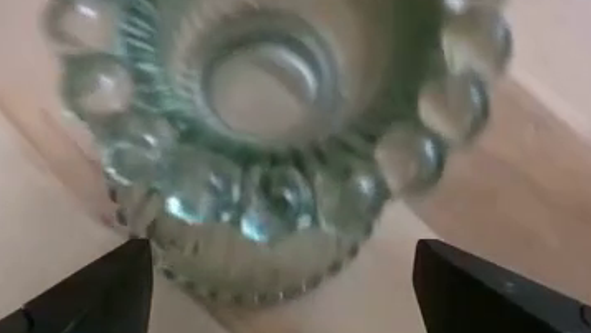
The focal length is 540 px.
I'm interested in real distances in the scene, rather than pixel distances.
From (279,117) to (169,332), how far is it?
59 mm

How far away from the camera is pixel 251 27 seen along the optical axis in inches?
5.36

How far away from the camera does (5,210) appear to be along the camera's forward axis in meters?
0.127

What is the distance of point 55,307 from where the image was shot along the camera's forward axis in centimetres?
7.1

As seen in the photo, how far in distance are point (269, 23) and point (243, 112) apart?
2.4cm

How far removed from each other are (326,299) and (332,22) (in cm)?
7.0

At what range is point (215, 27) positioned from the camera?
135 millimetres

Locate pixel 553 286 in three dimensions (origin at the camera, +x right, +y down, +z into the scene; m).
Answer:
(0.064, 0.030, 0.140)

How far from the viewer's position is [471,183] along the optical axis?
14.1cm

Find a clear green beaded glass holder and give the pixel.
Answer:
[273,75]

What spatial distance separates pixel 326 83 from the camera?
136 millimetres

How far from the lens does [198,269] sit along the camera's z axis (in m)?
0.128

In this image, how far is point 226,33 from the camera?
13.5 centimetres

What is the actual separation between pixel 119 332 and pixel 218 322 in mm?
49

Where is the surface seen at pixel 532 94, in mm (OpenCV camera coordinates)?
(62, -19, 146)
